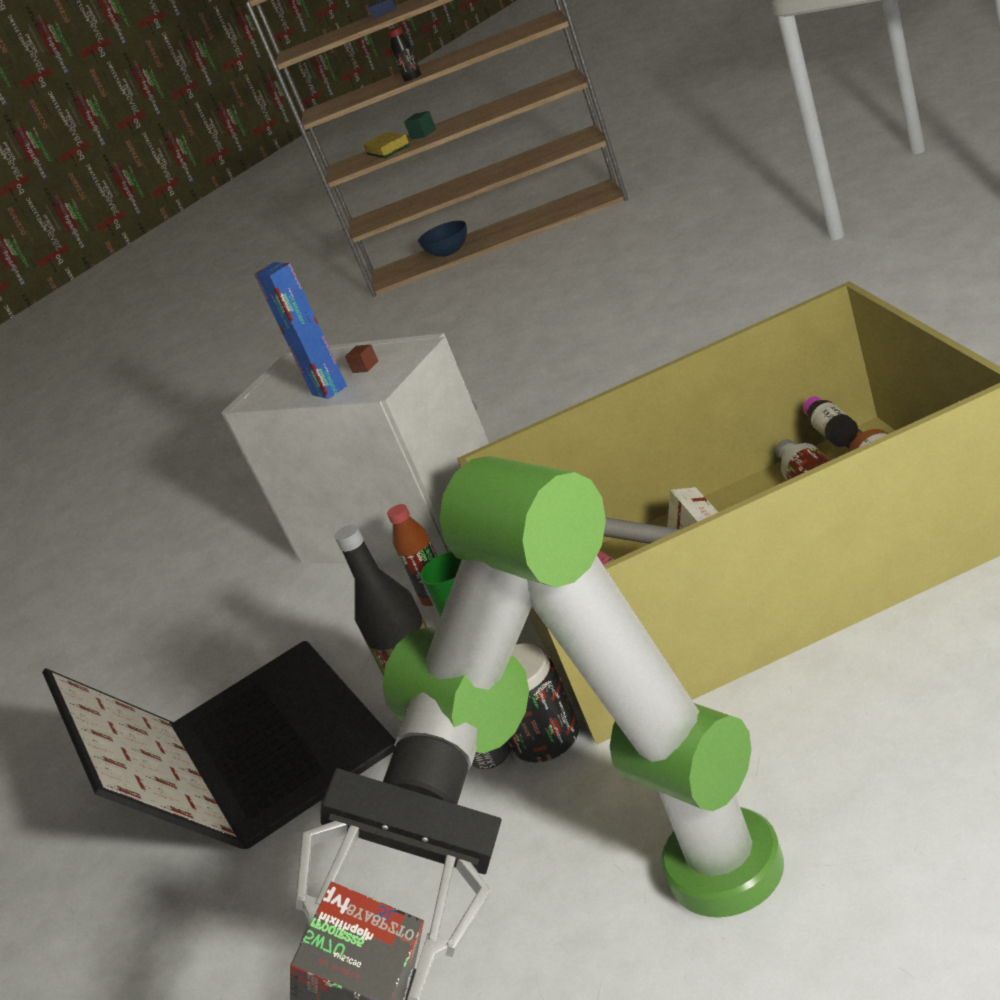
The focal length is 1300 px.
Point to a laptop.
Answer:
[227, 747]

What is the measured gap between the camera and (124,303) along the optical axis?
12.543 ft

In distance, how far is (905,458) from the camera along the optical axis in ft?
4.807

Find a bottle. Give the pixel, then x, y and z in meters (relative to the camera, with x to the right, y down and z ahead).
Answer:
[830, 421], at (0.446, -0.106, 1.750)

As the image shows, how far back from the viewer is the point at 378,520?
198.9 cm

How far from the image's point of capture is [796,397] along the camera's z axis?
6.085ft

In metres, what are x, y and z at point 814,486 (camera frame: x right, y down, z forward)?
(0.352, -0.015, 1.450)

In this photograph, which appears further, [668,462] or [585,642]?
[668,462]

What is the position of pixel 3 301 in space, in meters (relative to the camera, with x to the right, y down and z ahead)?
(-1.575, -0.630, 4.118)

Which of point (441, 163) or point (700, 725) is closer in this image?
point (700, 725)

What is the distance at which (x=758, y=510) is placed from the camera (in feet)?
4.742

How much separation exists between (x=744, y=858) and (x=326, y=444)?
37.06 inches

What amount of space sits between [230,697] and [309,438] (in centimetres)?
39.8

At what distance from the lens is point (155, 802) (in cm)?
153.1

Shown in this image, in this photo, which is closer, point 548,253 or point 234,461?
point 234,461

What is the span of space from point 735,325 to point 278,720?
1094 millimetres

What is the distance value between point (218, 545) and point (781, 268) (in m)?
1.163

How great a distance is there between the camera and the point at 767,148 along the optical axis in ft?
9.918

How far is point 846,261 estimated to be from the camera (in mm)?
2378
